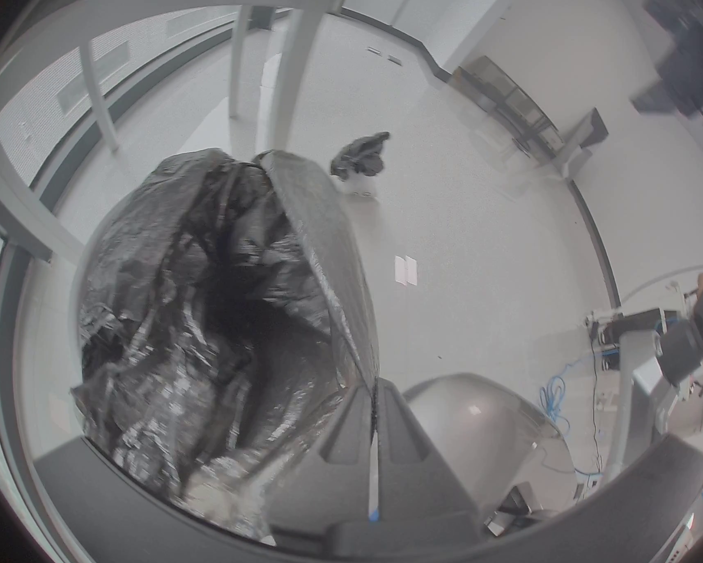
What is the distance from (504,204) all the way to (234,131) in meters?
1.06

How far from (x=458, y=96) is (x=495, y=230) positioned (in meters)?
1.36

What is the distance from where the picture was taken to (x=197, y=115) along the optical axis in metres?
0.41

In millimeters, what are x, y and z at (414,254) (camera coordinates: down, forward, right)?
(-69, 519, 159)

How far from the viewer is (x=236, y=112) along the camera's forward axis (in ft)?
1.46

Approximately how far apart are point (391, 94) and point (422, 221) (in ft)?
2.45

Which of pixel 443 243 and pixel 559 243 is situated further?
pixel 559 243

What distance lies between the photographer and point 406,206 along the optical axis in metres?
0.55

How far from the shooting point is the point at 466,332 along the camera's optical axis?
501 mm

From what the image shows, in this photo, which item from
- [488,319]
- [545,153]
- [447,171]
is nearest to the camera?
[488,319]

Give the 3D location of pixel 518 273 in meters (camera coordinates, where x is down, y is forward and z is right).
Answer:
(-0.024, 0.654, 0.617)

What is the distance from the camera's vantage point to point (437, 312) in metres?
0.50

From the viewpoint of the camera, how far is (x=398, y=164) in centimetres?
59.5

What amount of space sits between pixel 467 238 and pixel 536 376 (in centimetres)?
55.5

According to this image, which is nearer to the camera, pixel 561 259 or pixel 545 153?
pixel 561 259

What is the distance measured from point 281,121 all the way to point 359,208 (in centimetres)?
31.5

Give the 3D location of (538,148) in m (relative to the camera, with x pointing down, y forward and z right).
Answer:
(-1.637, 1.742, 2.293)

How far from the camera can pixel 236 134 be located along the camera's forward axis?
1.472 ft

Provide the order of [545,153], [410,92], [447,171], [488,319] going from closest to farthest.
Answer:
[488,319]
[447,171]
[410,92]
[545,153]

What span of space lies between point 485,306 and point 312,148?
66.8cm

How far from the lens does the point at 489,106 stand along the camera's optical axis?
1.27 meters

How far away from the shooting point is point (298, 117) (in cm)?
53.2
